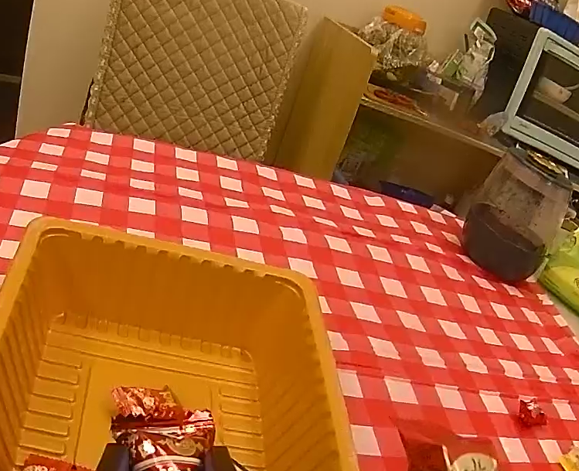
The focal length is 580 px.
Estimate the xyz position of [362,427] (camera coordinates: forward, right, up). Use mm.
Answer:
(424, 60, -144)

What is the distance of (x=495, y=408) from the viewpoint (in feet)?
1.671

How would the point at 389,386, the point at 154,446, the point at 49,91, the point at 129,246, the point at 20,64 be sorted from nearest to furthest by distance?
1. the point at 154,446
2. the point at 129,246
3. the point at 389,386
4. the point at 49,91
5. the point at 20,64

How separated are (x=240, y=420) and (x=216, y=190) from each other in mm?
355

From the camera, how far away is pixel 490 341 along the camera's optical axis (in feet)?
2.012

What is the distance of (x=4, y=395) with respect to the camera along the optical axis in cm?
27.7

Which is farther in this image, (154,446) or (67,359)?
(67,359)

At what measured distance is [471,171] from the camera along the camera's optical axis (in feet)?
5.396

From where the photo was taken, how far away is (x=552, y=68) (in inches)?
52.80

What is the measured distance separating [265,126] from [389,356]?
93.4 cm

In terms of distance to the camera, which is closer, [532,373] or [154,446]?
[154,446]

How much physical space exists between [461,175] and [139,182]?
49.59 inches

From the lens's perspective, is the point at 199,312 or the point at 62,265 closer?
the point at 62,265

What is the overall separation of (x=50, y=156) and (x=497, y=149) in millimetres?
1055

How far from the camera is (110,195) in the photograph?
585 millimetres

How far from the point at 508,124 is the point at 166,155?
988 mm

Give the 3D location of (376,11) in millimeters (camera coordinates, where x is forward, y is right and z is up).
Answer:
(1491, 259, 614)

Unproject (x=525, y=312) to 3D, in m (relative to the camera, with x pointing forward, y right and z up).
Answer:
(0.714, 0.316, -0.090)

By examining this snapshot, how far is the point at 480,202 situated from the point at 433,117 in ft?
1.932

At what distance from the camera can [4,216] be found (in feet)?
1.603

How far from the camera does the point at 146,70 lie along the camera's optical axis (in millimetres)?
1236

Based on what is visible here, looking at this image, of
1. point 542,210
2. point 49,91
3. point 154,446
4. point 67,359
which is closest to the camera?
point 154,446

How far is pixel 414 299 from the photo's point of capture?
0.626 m
